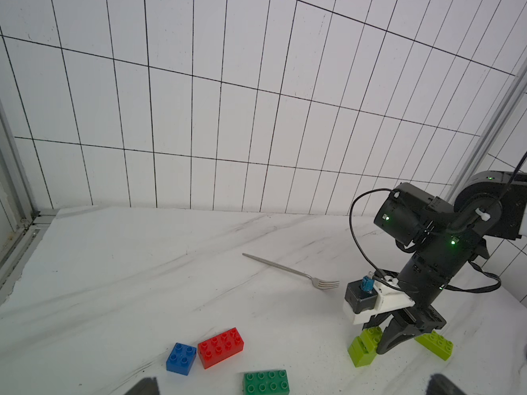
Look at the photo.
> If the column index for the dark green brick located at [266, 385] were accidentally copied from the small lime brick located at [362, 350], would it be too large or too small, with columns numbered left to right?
too large
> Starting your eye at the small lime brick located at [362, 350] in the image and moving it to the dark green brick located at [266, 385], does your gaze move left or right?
left
